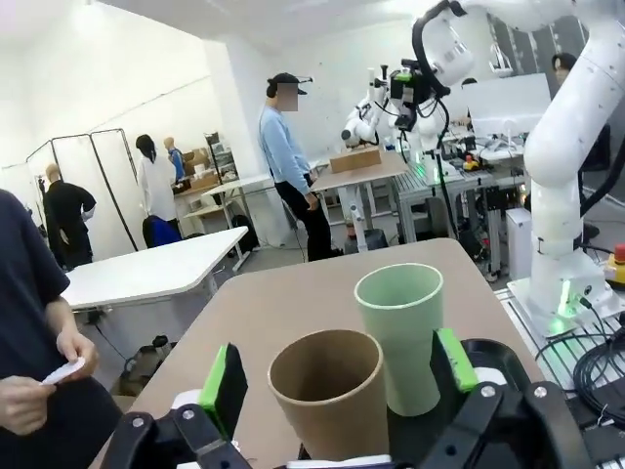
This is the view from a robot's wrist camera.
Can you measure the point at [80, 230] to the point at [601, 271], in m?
Roughly 3.82 m

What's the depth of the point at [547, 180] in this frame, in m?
Roughly 0.53 m

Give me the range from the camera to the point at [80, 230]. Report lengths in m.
Roughly 3.03 m

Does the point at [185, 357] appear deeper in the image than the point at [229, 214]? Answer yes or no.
No

